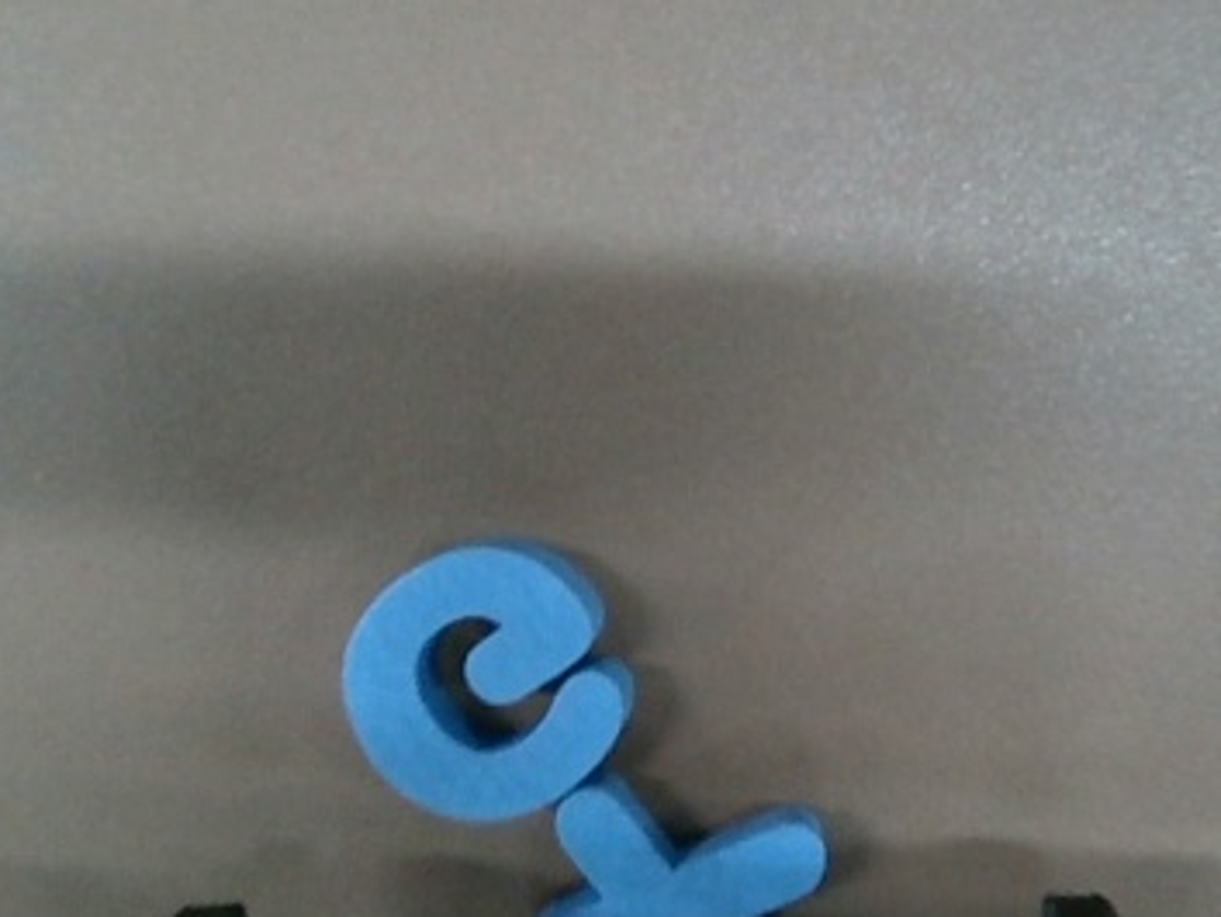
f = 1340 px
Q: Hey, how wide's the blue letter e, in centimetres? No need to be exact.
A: Side to side, the width of the blue letter e is about 3 centimetres.
